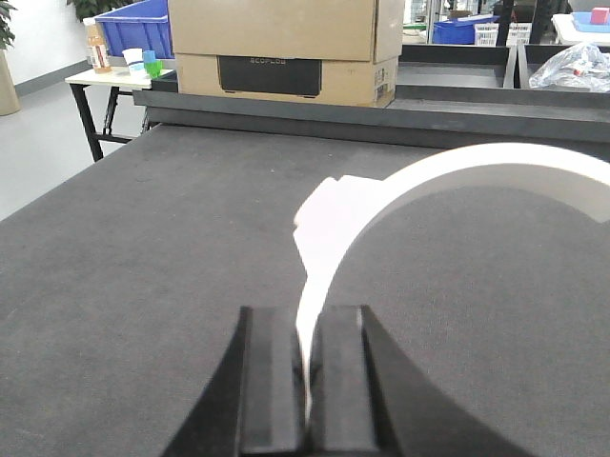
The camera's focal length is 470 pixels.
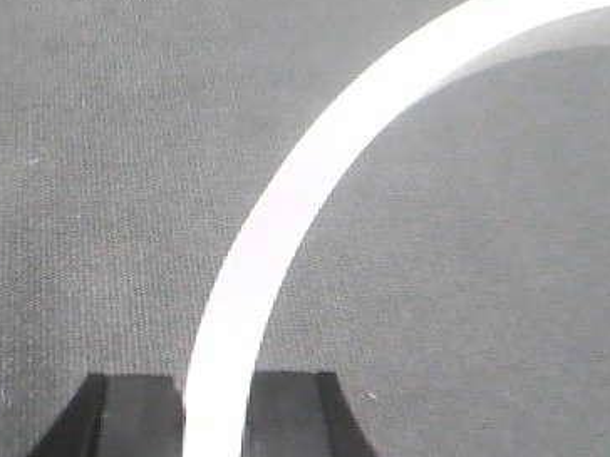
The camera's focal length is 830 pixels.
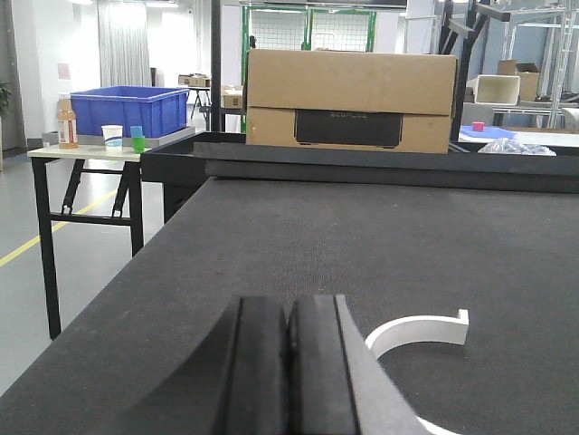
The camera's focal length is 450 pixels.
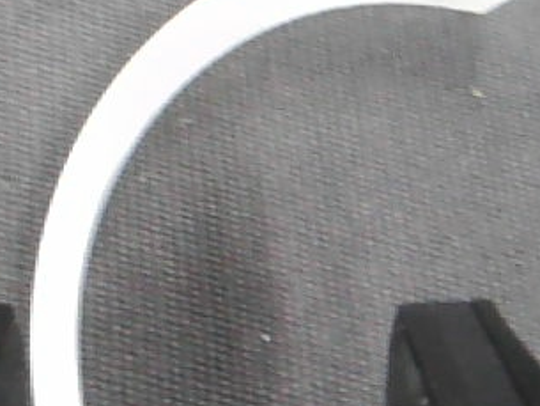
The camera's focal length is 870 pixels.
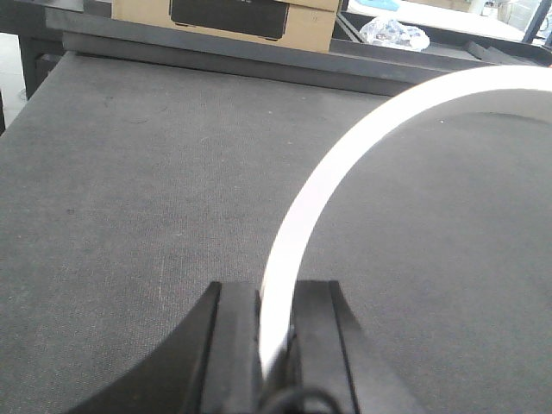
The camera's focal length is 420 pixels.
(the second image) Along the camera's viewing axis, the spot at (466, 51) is 120 mm out.
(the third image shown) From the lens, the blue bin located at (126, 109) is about 1584 mm away.
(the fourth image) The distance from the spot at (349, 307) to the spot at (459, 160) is 42 mm.
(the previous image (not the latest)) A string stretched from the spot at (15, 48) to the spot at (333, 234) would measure 78 mm.
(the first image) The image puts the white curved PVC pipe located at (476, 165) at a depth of 119 mm.
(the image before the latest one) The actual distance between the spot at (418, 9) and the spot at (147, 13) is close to 63 mm.
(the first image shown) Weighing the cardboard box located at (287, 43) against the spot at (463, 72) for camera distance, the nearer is the cardboard box located at (287, 43).
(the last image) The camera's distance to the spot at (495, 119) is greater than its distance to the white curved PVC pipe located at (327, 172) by 871 mm.
